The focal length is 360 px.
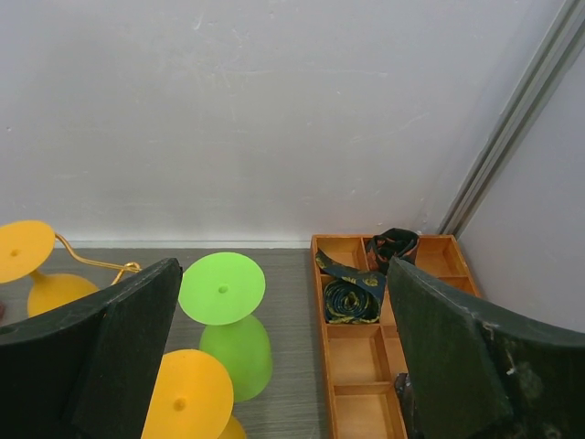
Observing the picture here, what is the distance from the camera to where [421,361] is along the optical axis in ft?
0.366

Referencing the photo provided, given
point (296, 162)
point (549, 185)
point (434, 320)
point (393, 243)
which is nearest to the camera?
point (434, 320)

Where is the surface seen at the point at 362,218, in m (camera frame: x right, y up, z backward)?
(0.138, 0.010, -0.662)

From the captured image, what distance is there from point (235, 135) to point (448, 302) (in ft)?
1.527

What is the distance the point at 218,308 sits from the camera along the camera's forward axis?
0.297 m

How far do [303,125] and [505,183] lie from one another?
317 mm

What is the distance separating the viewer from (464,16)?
0.407m

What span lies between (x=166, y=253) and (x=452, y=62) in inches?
21.33

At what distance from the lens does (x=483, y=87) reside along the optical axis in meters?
0.474

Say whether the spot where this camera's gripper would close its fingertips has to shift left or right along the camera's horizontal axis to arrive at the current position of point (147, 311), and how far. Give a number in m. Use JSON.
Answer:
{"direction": "left", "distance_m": 0.043}

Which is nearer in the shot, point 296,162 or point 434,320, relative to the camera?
point 434,320

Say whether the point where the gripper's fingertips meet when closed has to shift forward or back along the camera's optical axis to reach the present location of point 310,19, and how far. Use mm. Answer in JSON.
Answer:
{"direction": "forward", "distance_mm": 256}

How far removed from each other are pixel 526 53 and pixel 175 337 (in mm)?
620

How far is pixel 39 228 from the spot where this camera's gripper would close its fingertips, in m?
0.324

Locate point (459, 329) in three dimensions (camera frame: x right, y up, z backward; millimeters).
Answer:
(42, -26, -87)

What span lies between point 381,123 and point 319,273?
0.816 ft

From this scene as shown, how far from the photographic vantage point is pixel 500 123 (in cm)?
50.8

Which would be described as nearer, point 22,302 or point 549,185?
point 549,185

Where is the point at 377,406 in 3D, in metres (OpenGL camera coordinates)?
(0.124, -0.253, -0.494)

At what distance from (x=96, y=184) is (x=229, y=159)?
0.226 metres

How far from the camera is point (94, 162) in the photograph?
54.5cm

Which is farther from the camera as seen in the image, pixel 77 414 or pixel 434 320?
pixel 434 320

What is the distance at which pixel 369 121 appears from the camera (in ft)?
1.670

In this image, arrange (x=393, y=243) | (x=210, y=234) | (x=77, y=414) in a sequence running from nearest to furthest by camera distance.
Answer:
(x=77, y=414), (x=393, y=243), (x=210, y=234)

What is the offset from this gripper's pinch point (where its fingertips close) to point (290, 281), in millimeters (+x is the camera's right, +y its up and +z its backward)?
(7, -83, -478)

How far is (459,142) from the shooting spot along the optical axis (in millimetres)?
541

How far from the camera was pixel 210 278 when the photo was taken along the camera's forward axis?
31.6 centimetres
